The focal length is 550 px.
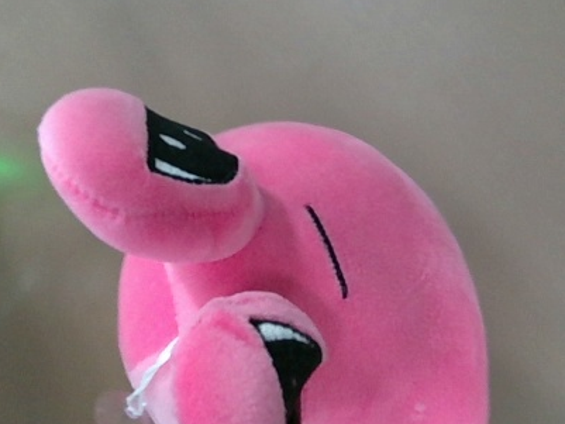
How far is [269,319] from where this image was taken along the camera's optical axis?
14.5 cm

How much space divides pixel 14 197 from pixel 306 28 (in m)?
0.537

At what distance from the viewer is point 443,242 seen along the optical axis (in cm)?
21.5

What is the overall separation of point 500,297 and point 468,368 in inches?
13.04

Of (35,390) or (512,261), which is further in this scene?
(35,390)

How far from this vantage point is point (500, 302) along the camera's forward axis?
19.90 inches

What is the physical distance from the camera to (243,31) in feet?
2.261

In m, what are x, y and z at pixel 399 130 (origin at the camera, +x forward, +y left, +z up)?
(0.574, -0.123, 0.086)

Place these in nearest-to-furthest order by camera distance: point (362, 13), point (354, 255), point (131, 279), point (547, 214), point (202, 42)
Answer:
point (354, 255)
point (131, 279)
point (547, 214)
point (362, 13)
point (202, 42)

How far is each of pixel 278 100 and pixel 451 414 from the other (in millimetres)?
500

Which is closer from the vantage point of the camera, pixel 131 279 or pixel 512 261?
pixel 131 279

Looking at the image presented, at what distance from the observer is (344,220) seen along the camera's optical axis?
0.211m

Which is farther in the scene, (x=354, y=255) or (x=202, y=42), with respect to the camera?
(x=202, y=42)

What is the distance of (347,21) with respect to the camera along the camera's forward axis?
2.034 ft

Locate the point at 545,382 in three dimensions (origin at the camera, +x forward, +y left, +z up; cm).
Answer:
(47.9, -23.5, -15.3)

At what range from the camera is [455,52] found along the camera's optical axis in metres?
0.555

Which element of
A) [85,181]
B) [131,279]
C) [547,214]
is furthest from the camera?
[547,214]

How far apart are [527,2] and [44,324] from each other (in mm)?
744

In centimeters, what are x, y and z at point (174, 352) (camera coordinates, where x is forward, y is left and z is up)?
(13.5, 2.7, -3.5)

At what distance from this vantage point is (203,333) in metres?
0.136

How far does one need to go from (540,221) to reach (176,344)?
0.449 metres

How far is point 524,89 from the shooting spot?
51.9cm

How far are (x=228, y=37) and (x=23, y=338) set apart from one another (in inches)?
20.98
